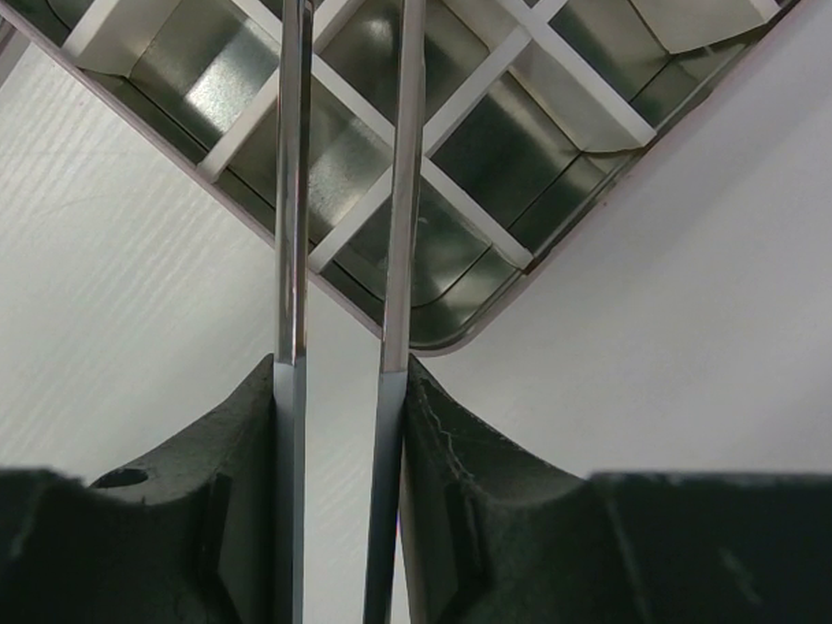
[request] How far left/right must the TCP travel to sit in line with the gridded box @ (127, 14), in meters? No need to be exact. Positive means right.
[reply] -0.06
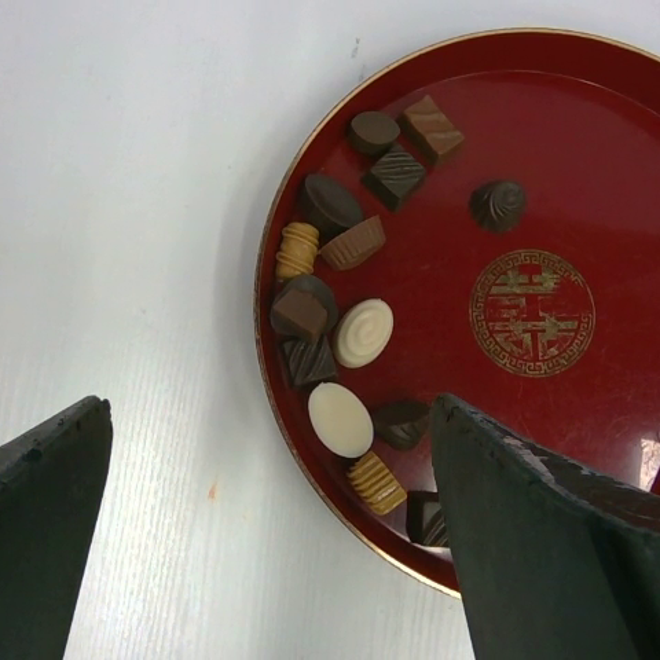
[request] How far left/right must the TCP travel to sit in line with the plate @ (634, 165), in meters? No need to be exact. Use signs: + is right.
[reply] 0.21
